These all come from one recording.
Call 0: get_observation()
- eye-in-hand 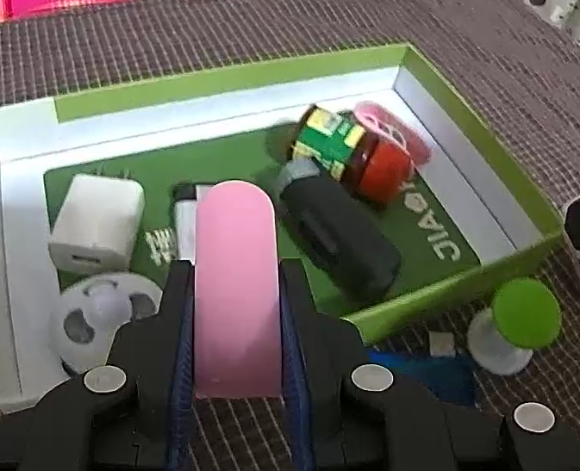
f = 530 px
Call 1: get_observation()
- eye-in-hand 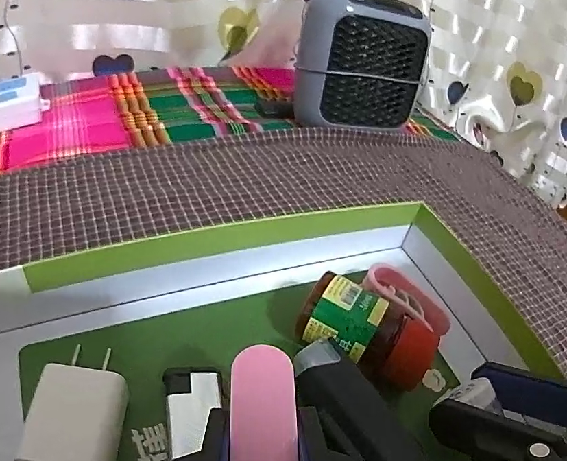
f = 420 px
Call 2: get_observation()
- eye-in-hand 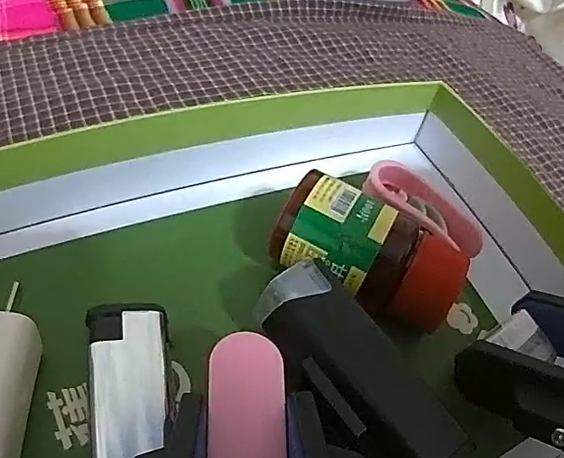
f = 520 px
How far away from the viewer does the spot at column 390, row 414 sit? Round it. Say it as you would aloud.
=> Eleven centimetres.
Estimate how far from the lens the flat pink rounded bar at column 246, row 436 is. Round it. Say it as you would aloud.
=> Ten centimetres.
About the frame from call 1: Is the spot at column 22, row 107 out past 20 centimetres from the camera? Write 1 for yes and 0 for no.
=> 1
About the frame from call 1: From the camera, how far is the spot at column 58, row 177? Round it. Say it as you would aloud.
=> Twenty-five centimetres.
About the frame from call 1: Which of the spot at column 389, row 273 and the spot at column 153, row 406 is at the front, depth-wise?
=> The spot at column 153, row 406.
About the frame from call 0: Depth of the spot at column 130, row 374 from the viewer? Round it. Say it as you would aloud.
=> Eight centimetres.
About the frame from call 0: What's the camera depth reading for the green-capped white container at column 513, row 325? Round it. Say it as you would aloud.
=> Twenty centimetres.
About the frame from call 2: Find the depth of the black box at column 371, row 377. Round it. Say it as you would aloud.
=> Twelve centimetres.
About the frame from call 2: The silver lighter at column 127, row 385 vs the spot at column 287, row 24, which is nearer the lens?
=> The silver lighter at column 127, row 385.
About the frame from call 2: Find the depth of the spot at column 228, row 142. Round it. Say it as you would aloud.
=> Eighteen centimetres.
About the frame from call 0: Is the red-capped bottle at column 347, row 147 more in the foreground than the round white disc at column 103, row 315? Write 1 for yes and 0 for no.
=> 0
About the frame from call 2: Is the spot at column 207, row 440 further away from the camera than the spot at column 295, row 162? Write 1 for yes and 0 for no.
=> 0
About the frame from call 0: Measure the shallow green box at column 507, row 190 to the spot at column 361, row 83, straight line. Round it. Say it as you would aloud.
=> Eleven centimetres.
